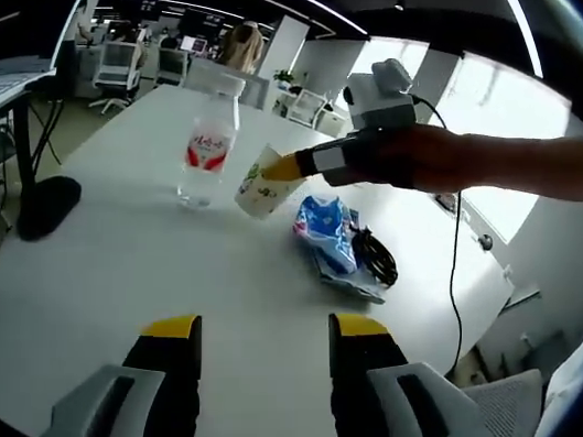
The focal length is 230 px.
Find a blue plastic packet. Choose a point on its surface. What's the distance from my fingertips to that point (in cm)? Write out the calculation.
Where the fingertips would meet: at (261, 304), depth: about 12.4 cm
Blue plastic packet: at (321, 225), depth: about 34.9 cm
Ahead = object depth - fingertip depth = 34.9 - 12.4 = 22.5 cm
Right of the fingertips: about 8.7 cm
Down from the fingertips: about -3.5 cm
Straight-line distance = sqrt(ahead^2 + right^2 + down^2) = sqrt(22.5^2 + 8.7^2 + (-3.5)^2) = 24.4 cm
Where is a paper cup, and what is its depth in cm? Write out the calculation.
Location: (260, 195)
Opposite edges: (249, 170), (281, 202)
Size in the image = sqrt((281 - 249)^2 + (202 - 170)^2) = 45 px
Actual size: about 5.6 cm
Depth = focal length * actual size / size in the image = 230 * 5.6 / 45 = 28.6 cm
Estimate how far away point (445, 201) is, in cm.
137.3
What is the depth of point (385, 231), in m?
0.50
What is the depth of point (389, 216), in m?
0.60
